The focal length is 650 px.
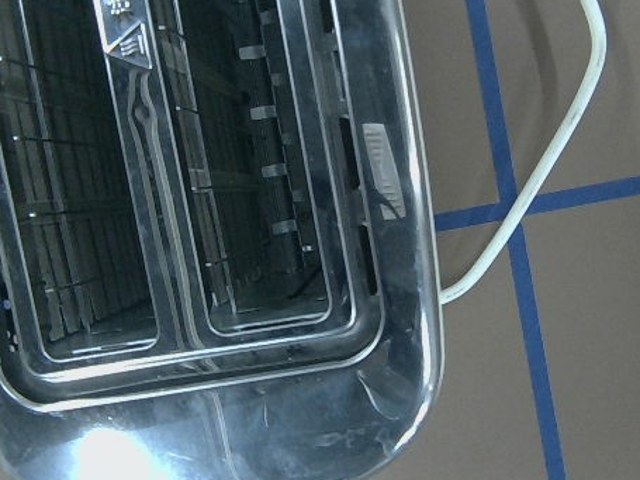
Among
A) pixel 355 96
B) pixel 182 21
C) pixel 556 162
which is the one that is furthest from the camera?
pixel 556 162

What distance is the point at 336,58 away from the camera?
0.195 m

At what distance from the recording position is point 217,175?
10.14 inches

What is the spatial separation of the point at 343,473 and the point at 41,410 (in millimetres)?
97

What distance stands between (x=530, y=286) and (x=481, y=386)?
0.066 m

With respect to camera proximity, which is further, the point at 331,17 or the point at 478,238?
the point at 478,238

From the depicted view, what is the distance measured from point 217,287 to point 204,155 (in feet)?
0.158

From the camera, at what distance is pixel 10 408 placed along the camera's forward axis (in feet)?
0.686

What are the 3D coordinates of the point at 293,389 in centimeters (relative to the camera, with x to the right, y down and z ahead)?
(-0.8, 4.5, 19.8)

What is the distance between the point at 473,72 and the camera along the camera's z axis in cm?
36.5

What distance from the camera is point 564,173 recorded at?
1.193ft

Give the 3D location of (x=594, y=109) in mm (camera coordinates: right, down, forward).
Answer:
(153, -73, 359)

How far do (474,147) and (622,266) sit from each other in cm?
10.8

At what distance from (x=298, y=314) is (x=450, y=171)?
19.4 cm

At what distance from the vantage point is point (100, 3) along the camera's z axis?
197 mm

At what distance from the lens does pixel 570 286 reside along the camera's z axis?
1.208ft

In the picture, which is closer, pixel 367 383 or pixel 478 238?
pixel 367 383

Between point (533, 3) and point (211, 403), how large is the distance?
28.3 cm

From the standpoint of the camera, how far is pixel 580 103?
0.337 metres

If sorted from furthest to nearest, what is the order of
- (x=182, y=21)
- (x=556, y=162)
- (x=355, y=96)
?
1. (x=556, y=162)
2. (x=182, y=21)
3. (x=355, y=96)

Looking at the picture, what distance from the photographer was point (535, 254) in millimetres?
369

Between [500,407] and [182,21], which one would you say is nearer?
[182,21]

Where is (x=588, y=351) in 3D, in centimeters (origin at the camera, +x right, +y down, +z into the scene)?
(15.5, 6.4, 37.0)
